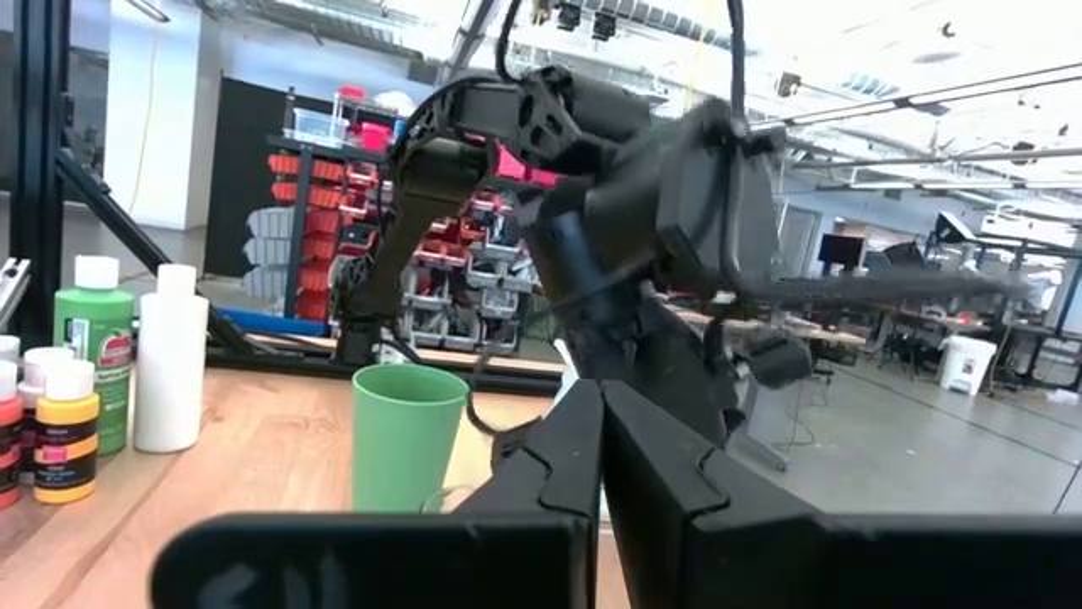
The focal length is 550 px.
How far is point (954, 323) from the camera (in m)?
5.218
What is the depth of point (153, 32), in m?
3.738
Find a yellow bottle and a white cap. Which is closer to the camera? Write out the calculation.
Yellow bottle: at (70, 405), depth ≈ 38.5 cm
White cap: at (95, 268), depth ≈ 43.8 cm
Comparison: 38.5 < 43.8
Closer to the camera: yellow bottle
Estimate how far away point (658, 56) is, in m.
4.335
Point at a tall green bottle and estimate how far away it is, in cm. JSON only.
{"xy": [95, 307], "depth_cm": 43.1}
